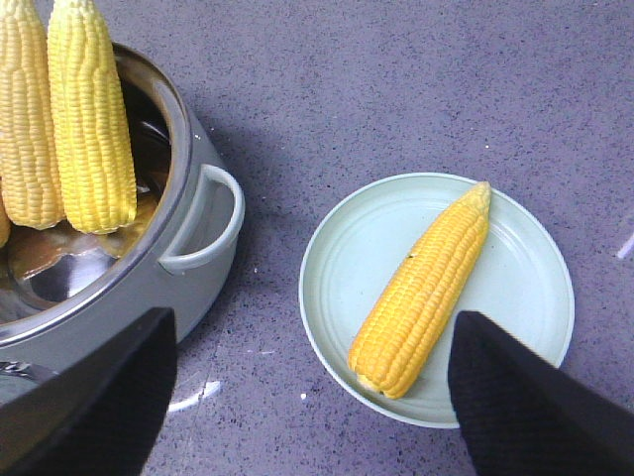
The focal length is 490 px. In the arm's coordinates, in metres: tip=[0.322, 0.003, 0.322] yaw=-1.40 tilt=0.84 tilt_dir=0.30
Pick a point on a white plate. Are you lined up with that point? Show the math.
White plate: pixel (518, 285)
Where the gripper would land if lowered vertically: (363, 427)
Gap right in the image ≈ 0.121 m
Gap up in the image ≈ 0.099 m
Image right, in the arm's axes = (cos(yaw), sin(yaw)) = (cos(-1.40), sin(-1.40)) = (0.170, -0.985)
Image up, in the arm's axes = (-sin(yaw), cos(yaw)) = (0.985, 0.170)
Move = gap right × image right + gap up × image up = 0.121 × (0.170, -0.985) + 0.099 × (0.985, 0.170) = (0.118, -0.102) m
Goal = tip + move = (0.322, 0.003) + (0.118, -0.102) = (0.440, -0.099) m
Length of the move = √(0.118² + (-0.102)²) = 0.156 m
Lined up (within 0.02 m)? 0.156 ≥ 0.02, so no
